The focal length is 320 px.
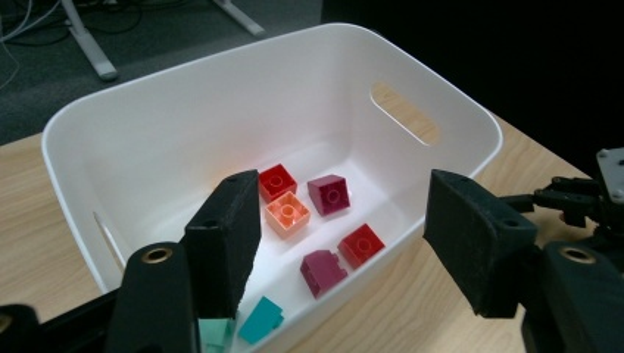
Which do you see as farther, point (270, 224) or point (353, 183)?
point (353, 183)

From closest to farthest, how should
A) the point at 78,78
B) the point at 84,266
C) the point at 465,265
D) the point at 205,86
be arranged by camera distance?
1. the point at 465,265
2. the point at 205,86
3. the point at 84,266
4. the point at 78,78

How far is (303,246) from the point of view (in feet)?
1.01

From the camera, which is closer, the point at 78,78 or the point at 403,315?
the point at 403,315

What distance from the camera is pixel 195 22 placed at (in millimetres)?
1676

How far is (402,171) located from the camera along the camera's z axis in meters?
0.32

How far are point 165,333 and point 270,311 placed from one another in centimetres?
21.3

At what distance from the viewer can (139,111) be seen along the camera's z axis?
219mm

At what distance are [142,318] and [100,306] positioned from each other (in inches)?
0.73

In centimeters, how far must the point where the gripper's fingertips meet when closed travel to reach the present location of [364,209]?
23.2

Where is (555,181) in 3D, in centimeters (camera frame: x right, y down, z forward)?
(25.3, 0.5, 33.0)

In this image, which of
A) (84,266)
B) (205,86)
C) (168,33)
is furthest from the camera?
(168,33)

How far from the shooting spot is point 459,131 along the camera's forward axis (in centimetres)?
25.5

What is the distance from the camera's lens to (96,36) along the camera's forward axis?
1497mm

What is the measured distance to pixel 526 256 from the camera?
0.07 metres

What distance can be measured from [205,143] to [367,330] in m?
0.21

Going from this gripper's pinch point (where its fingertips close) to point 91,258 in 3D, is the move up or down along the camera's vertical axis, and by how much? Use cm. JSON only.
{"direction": "down", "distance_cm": 2.8}

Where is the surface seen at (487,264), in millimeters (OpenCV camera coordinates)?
(39, 19, 70)

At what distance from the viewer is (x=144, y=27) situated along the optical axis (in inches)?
62.78

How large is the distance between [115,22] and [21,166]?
63.96 inches

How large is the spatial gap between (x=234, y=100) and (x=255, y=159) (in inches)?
3.34

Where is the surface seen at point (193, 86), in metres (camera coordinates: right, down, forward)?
(-0.088, -0.067, 0.236)

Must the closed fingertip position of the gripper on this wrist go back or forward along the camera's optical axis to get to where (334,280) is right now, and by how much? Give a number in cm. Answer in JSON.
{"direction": "forward", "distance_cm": 14.9}

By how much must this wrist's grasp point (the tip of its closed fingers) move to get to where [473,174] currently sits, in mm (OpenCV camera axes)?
(88, -9, 81)

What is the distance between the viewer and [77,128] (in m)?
0.19

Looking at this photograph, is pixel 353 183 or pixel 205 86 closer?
pixel 205 86

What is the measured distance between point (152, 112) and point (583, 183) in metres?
0.39
